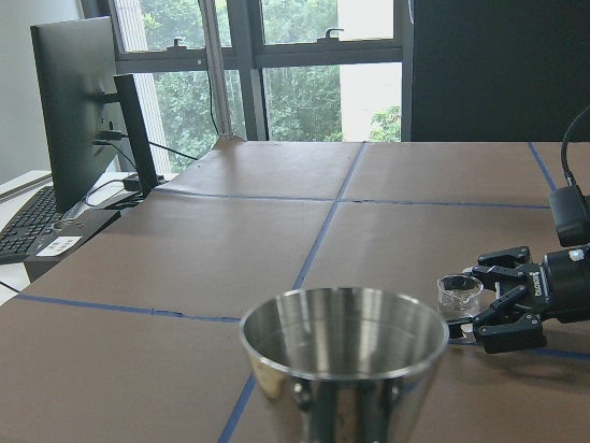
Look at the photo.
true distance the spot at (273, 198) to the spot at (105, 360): 51 centimeters
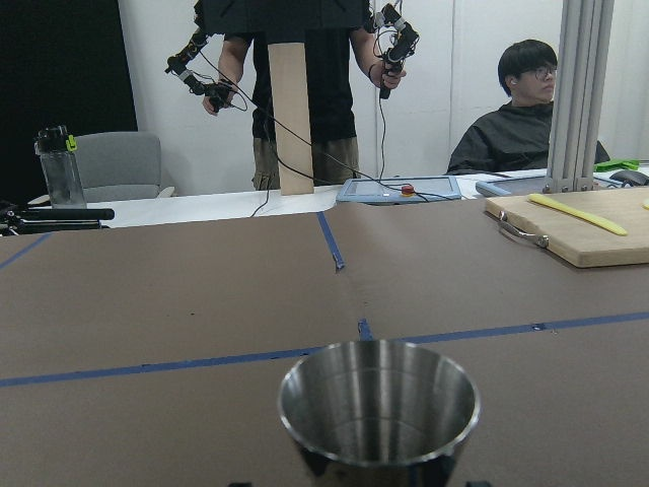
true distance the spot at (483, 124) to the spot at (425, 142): 87 centimeters
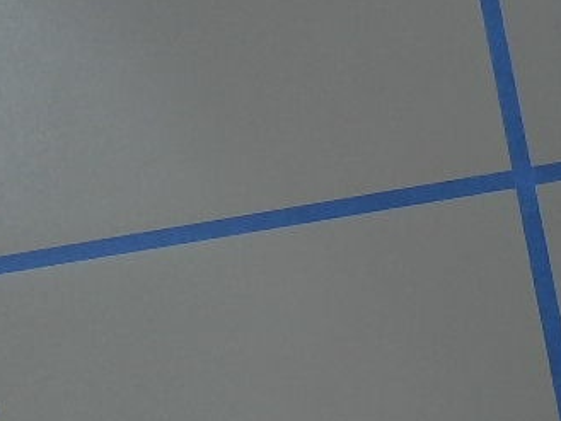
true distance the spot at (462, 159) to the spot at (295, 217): 9 centimeters
